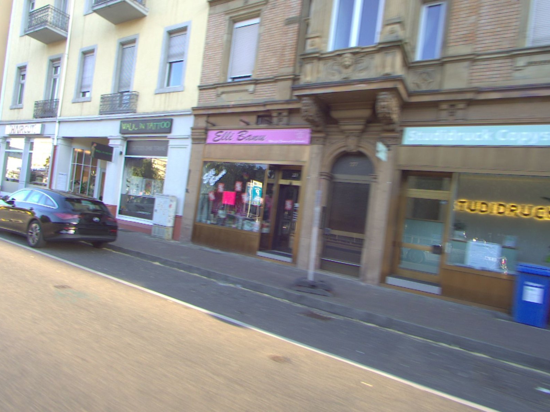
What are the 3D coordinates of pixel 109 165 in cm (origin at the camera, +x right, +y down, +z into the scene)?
(-699, -165, 1431)

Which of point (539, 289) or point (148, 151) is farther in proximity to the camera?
point (148, 151)

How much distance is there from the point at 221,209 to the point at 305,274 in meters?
4.30

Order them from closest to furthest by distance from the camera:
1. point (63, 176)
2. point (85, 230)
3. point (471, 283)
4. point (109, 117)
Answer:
point (471, 283)
point (85, 230)
point (109, 117)
point (63, 176)

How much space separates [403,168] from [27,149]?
64.1 ft

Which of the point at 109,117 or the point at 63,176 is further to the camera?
the point at 63,176

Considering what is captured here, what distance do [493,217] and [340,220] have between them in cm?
471

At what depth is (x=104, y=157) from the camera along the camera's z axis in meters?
13.9

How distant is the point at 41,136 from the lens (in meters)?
17.5

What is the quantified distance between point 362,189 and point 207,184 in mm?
5447

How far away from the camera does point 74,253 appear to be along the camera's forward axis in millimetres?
8193

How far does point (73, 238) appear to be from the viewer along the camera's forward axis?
7.96m

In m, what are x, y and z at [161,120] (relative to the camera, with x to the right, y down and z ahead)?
(-4.21, -3.06, 12.65)

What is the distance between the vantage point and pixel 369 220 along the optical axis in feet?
28.0

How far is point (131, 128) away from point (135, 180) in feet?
7.23

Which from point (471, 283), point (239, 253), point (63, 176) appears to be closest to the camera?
point (471, 283)

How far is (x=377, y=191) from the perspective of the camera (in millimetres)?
8416

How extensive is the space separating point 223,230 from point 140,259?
273 centimetres

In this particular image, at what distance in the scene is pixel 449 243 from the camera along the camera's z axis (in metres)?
7.64

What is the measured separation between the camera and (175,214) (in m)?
11.9

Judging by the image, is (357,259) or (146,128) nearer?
(357,259)

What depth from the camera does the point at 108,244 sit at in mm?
9497

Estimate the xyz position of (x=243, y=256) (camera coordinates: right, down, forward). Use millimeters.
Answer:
(-959, 1472, 10165)
